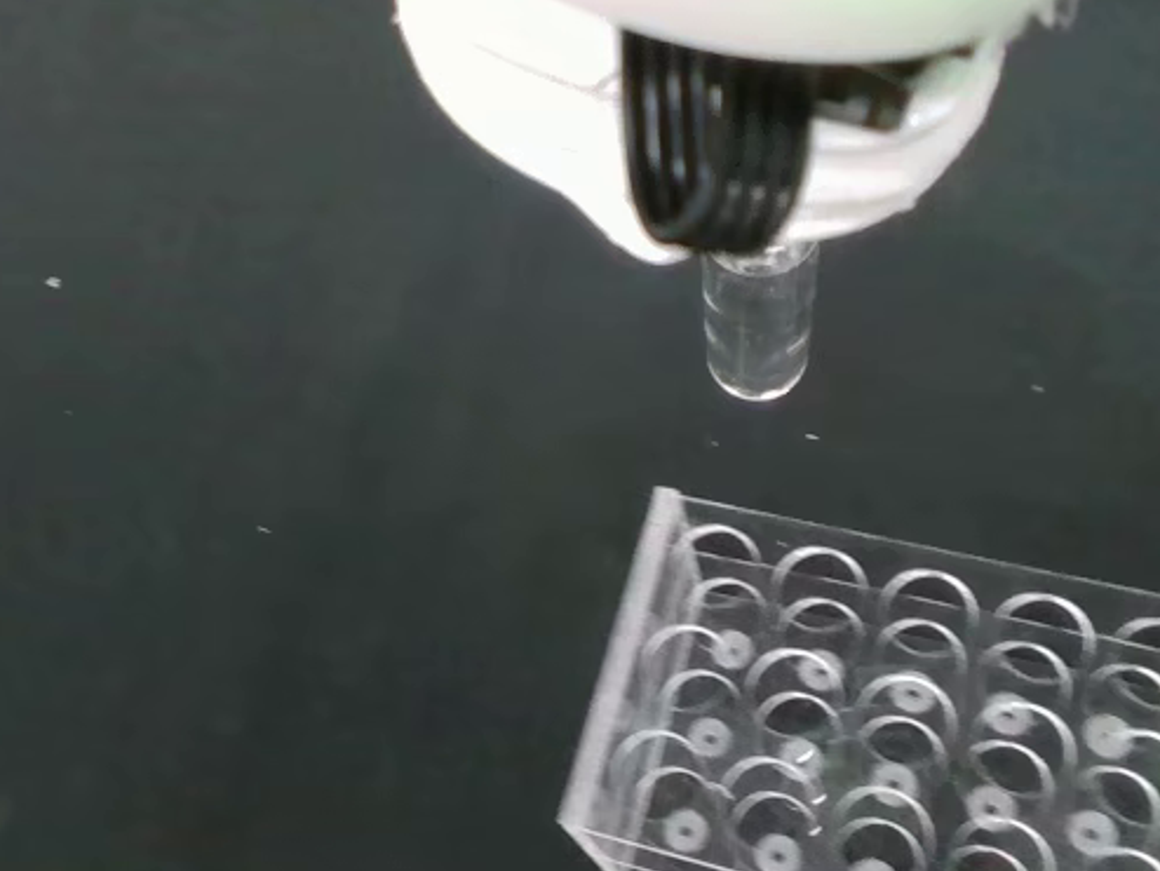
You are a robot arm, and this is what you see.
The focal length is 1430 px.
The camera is 15 inches above the tabletop.
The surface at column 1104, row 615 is 2 inches above the tabletop.
